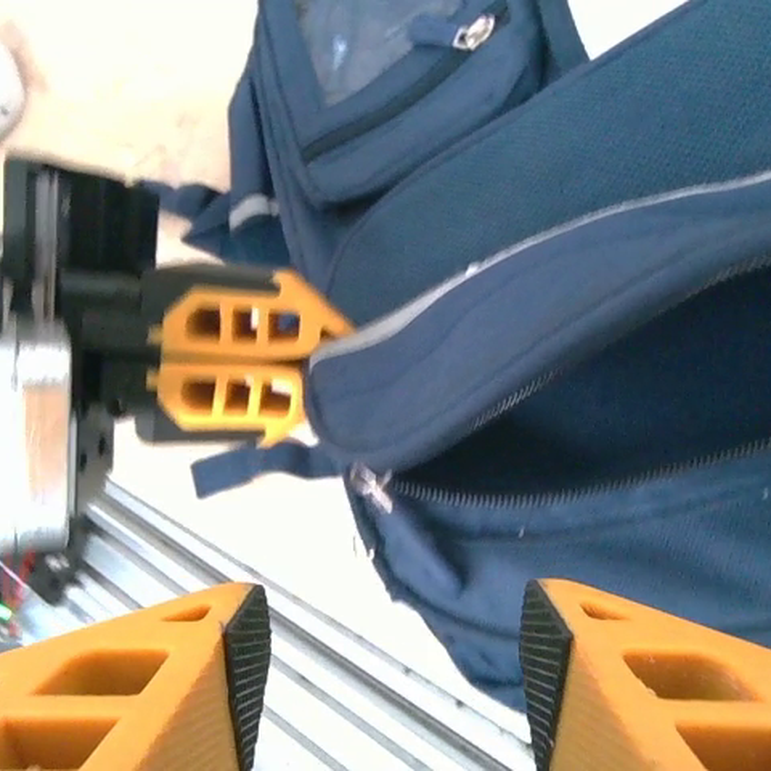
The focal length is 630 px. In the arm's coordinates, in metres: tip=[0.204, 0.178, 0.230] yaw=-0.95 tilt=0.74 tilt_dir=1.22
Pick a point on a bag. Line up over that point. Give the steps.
Bag: pixel (622, 376)
Going straight down, the gripper lands at: (548, 541)
Error right in the picture ≈ 0.018 m
Error up in the picture ≈ 0.047 m
Picture right, in the arm's axes = (cos(yaw), sin(yaw)) = (cos(-0.95), sin(-0.95)) = (0.582, -0.813)
Picture up, in the arm's axes = (-sin(yaw), cos(yaw)) = (0.813, 0.582)
Move = error right × picture right + error up × picture up = 0.018 × (0.582, -0.813) + 0.047 × (0.813, 0.582) = (0.049, 0.013) m
Goal = tip + move = (0.204, 0.178) + (0.049, 0.013) = (0.253, 0.191) m
Distance to move = √(0.049² + 0.013²) = 0.051 m
Lined up to begin with (within 0.02 m)? 0.051 ≥ 0.02, so no
